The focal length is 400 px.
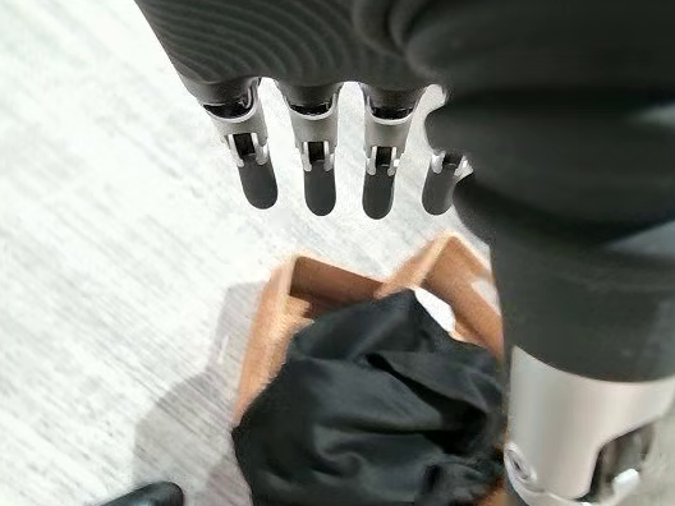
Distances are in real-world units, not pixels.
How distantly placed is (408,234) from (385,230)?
6.1 cm

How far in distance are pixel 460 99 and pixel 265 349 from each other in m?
0.500

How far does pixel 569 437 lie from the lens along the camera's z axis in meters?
0.065

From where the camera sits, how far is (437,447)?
16.06 inches

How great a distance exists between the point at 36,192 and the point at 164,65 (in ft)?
1.125

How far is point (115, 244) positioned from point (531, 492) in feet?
2.087

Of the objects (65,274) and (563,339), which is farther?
(65,274)

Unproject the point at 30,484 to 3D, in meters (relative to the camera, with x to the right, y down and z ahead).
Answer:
(-0.350, 0.264, 0.427)

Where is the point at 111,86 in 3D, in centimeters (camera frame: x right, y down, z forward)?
(-38.3, -28.0, 70.6)

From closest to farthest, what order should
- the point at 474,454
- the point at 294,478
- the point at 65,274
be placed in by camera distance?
1. the point at 294,478
2. the point at 474,454
3. the point at 65,274

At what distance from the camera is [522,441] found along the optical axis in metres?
0.074

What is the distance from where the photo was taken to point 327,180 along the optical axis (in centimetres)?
17.6

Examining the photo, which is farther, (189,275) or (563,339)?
(189,275)

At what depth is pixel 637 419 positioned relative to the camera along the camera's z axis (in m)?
0.061

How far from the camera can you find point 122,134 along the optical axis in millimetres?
674

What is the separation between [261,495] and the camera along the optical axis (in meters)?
0.365

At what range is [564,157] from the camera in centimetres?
5.2
